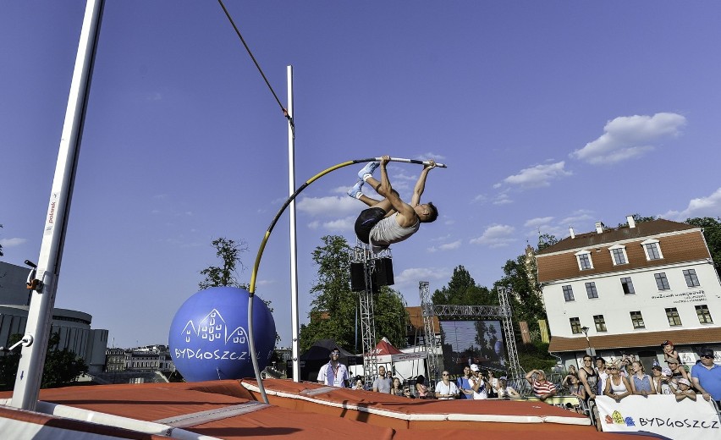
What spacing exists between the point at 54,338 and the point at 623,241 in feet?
133

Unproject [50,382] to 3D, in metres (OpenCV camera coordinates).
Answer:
(-16.65, 8.70, 22.75)

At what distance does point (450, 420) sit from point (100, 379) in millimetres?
47631

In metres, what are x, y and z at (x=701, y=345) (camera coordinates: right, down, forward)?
(22.00, 8.12, 27.38)

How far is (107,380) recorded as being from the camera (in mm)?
43031

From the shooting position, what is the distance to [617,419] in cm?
761

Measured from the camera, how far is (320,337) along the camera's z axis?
35.4 metres

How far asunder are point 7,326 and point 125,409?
5017 centimetres

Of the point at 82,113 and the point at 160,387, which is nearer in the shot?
the point at 82,113

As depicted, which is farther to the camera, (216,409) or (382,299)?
(382,299)

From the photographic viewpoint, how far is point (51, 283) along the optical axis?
339 cm

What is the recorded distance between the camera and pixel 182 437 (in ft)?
8.46

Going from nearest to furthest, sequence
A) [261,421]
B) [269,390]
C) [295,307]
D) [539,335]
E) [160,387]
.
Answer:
[261,421] < [160,387] < [269,390] < [295,307] < [539,335]

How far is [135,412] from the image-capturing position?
3.03m

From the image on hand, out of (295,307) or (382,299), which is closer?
(295,307)

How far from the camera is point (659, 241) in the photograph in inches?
1227

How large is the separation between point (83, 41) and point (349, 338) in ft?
108

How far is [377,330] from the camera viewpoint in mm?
36406

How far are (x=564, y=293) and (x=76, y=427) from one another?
36.2 m

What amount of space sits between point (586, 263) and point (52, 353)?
122 feet

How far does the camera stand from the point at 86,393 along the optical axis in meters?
4.11

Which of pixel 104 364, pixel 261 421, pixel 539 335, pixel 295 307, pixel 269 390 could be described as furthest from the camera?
pixel 104 364

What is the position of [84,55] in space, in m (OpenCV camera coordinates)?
(-2.60, -1.55, 3.99)
